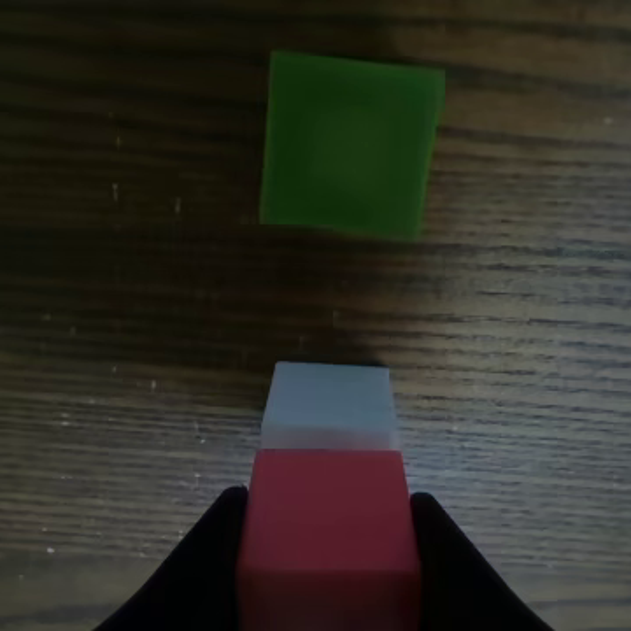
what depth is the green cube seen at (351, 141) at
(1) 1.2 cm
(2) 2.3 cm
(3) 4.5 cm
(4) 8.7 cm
(4)
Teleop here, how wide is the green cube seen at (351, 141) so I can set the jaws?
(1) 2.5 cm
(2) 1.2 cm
(1)
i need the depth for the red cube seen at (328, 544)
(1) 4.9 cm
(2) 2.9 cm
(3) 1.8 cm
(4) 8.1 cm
(4)
